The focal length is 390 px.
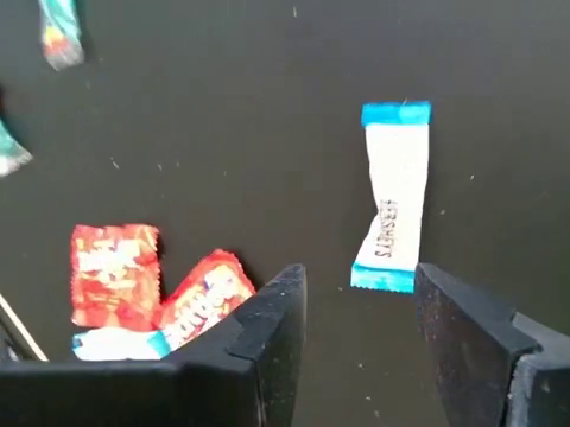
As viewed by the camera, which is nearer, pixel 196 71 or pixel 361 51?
pixel 361 51

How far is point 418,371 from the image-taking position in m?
0.202

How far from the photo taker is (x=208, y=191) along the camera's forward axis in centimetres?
25.5

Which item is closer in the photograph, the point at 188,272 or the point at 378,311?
the point at 378,311

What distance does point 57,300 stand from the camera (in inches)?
13.01

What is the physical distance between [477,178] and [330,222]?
0.268 ft

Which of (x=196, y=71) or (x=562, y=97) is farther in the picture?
(x=196, y=71)

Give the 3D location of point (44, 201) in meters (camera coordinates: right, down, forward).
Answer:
(-0.189, -0.010, 0.327)

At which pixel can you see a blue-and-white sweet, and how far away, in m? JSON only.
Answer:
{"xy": [393, 195], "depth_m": 0.184}

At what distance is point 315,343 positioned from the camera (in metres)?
0.229

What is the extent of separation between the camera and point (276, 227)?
23.5 cm

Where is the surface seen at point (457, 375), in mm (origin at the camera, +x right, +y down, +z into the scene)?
(35, 33, 75)

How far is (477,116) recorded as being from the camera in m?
0.179

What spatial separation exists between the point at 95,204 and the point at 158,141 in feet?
0.248

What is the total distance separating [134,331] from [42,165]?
0.155 m

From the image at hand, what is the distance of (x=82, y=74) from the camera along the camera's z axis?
29.7 centimetres

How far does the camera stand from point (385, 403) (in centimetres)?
21.3

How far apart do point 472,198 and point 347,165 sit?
68mm
